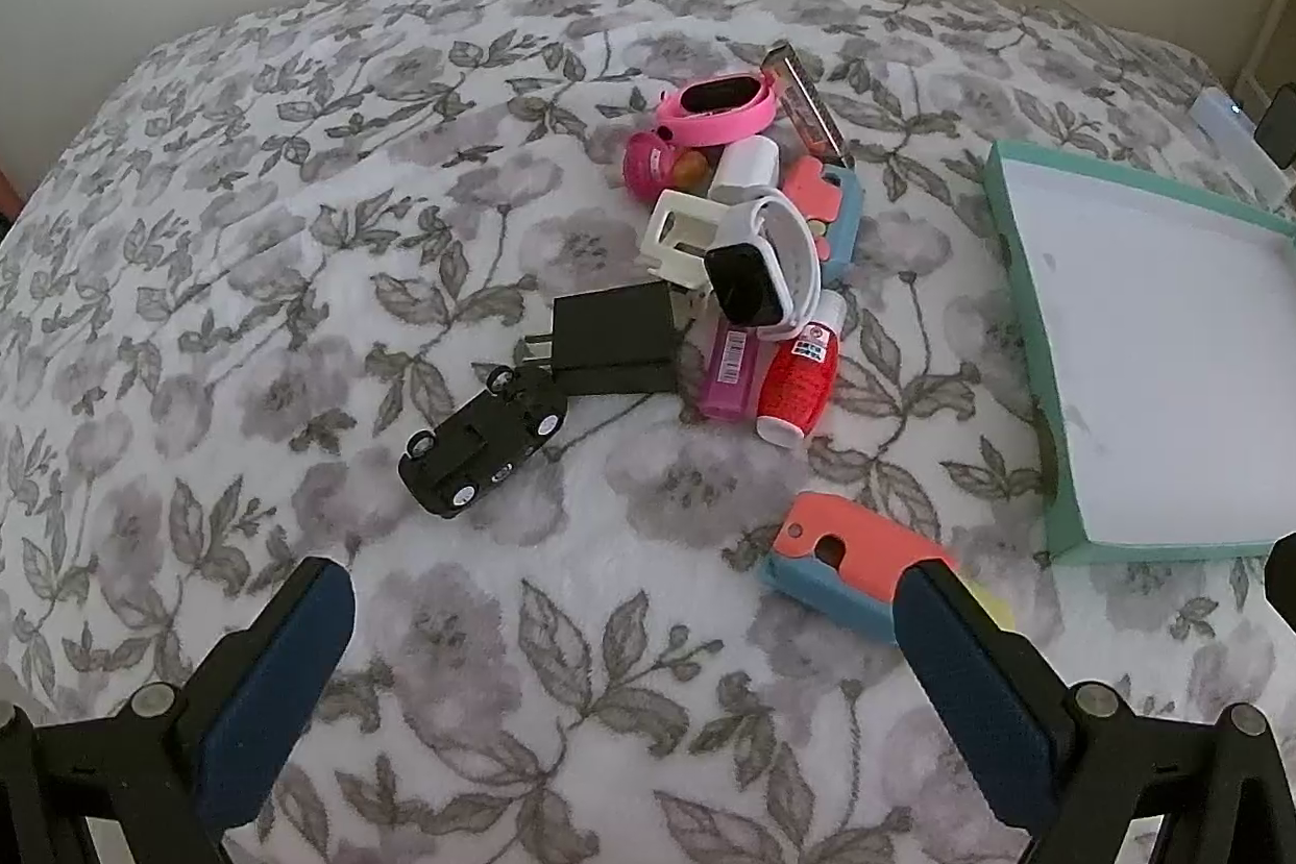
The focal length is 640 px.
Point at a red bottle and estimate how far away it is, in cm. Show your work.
Position in the image: (799, 381)
Opposite edges: (774, 358), (834, 378)
Apparent span = sqrt((834 - 774)^2 + (378 - 358)^2) = 63 px
True span: about 2.7 cm
Distance = focal length * true span / apparent span = 640 * 2.7 / 63 = 27.4 cm
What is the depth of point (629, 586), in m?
0.239
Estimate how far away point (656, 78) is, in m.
0.391
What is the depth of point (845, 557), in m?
0.215
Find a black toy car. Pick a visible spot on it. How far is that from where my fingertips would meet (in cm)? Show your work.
Where the fingertips would meet: pixel (618, 547), depth: about 13.1 cm
Black toy car: pixel (457, 462), depth: about 24.3 cm
Forward = object depth - fingertip depth = 24.3 - 13.1 = 11.2 cm
Right of the fingertips: about -6.3 cm
Down from the fingertips: about -0.3 cm
Total distance = sqrt(forward^2 + right^2 + down^2) = sqrt(11.2^2 + (-6.3)^2 + (-0.3)^2) = 12.9 cm
